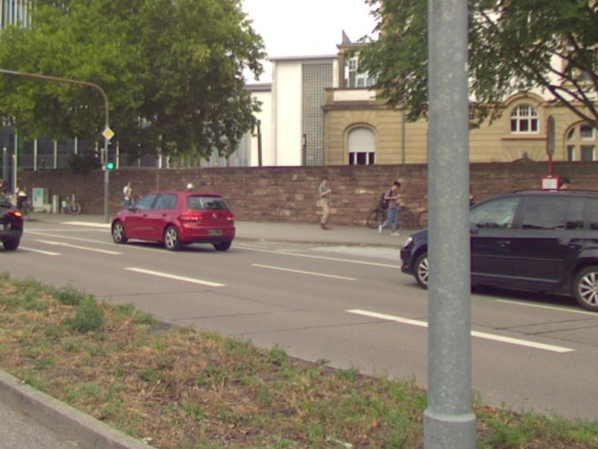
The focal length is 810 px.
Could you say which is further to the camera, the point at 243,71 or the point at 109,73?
the point at 243,71

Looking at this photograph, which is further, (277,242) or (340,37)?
(340,37)

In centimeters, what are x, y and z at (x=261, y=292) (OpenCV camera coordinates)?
(-59, 98, 1210)

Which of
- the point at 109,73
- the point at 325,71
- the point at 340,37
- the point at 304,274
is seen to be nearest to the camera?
the point at 304,274

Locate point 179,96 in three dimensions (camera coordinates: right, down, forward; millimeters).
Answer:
(-5897, -6098, 38938)

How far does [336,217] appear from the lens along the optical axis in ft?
101

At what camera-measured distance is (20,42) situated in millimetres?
36114

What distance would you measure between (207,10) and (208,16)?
0.55m

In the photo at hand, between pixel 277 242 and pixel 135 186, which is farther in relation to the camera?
pixel 135 186

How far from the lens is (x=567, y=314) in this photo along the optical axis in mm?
11299

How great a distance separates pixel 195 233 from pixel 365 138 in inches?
1143

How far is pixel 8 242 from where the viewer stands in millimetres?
17323

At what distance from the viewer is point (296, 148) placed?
239 feet

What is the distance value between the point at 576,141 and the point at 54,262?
35060mm

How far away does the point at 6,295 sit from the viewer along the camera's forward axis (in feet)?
31.4

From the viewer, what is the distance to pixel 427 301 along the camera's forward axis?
38.8 feet

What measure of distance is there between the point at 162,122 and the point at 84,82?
13920 mm

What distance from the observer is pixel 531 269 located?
40.1 feet

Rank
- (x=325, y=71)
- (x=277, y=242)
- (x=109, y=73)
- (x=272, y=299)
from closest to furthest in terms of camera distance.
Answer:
(x=272, y=299), (x=277, y=242), (x=109, y=73), (x=325, y=71)

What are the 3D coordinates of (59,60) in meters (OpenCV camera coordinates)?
(-10.53, -6.98, 33.98)

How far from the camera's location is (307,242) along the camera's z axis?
24.3m

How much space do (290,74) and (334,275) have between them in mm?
58652

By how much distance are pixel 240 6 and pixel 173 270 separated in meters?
32.2
